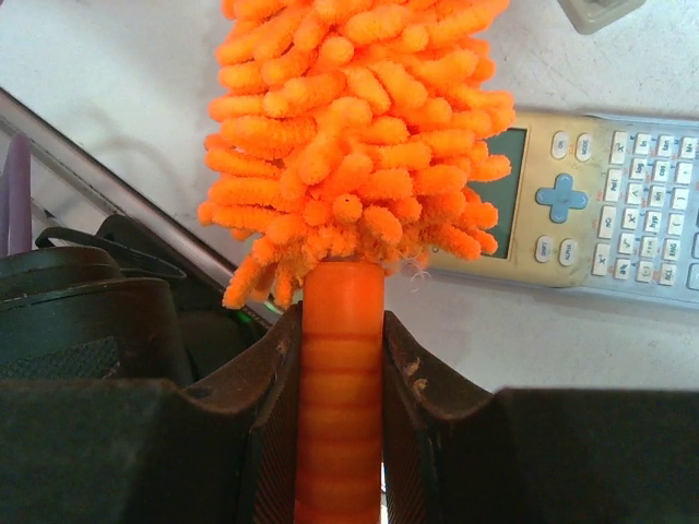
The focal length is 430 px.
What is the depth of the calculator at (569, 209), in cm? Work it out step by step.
Real size ≈ 7.6 cm
Opposite edges: (564, 287), (577, 115)
Size in the image = sqrt((577 - 564)^2 + (287 - 115)^2) = 172 px
Distance from the camera = focal length * real size / size in the image = 430 * 7.6 / 172 = 19.0 cm
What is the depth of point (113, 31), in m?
0.26
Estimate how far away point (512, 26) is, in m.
0.21
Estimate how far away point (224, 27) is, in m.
0.24
